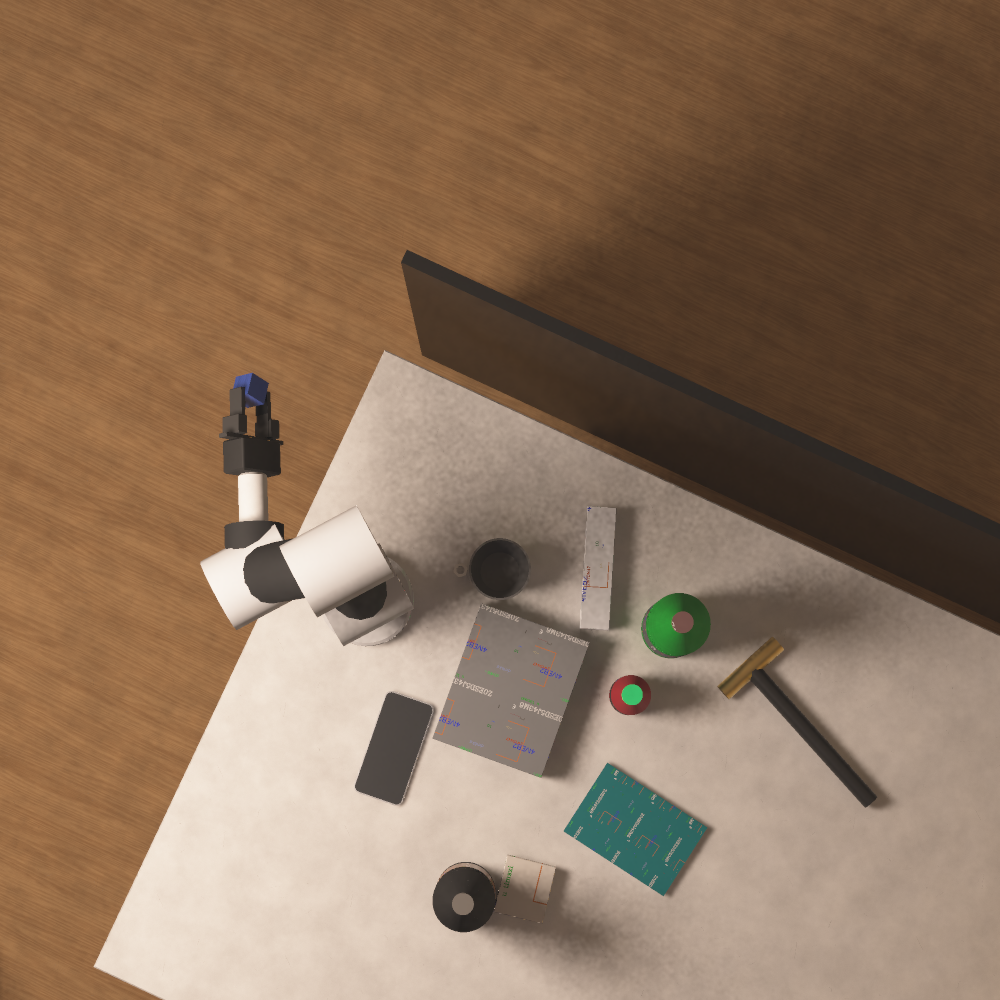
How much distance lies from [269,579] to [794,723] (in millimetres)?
891

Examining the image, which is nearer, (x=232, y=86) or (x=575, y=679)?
(x=575, y=679)

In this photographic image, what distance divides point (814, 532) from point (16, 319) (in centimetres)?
146.2

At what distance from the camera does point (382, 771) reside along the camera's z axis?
178.40 inches

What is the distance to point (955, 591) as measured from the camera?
523.2cm

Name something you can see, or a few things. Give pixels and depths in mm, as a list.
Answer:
- box (524, 889): 4499 mm
- block (252, 389): 4208 mm

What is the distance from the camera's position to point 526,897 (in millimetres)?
4498

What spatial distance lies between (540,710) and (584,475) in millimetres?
360

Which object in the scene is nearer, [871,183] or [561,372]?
[561,372]

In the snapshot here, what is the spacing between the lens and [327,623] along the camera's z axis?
4.523 metres

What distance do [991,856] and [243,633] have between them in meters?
1.501

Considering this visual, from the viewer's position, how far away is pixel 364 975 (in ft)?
14.823

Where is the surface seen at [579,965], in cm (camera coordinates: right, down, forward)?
(11.7, 68.6, 451.9)

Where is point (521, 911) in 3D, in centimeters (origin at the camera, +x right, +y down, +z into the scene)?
(3.2, 60.4, 449.7)

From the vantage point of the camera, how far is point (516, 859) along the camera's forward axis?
14.772 ft

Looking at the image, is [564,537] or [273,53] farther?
[273,53]

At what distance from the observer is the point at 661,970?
14.823ft

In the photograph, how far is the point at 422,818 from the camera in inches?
178.52
